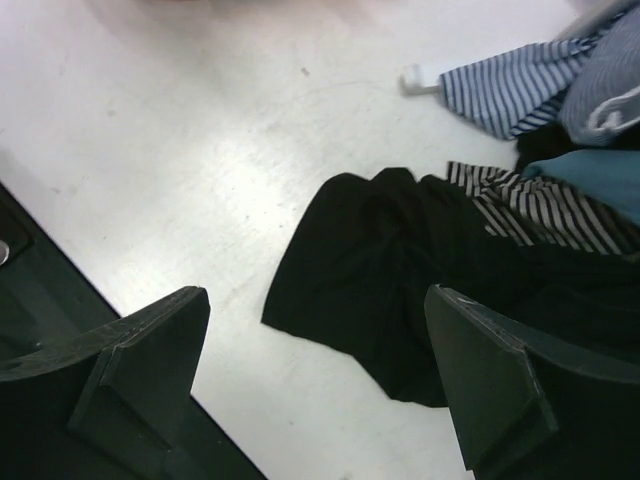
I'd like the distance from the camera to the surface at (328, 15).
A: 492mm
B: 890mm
A: 492mm
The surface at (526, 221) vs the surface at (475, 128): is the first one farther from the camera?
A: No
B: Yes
A: No
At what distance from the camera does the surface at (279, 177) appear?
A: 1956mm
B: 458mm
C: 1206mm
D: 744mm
B: 458mm
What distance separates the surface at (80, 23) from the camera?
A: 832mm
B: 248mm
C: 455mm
C: 455mm
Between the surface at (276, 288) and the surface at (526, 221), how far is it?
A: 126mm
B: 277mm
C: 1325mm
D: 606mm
B: 277mm
